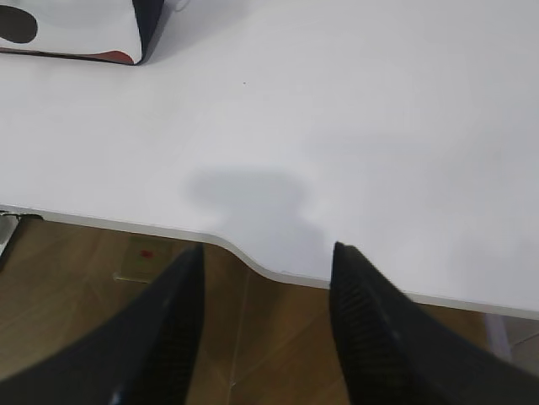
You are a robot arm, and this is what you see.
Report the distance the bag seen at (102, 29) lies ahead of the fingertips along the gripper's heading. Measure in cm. 33.0 cm
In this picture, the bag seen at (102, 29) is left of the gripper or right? left
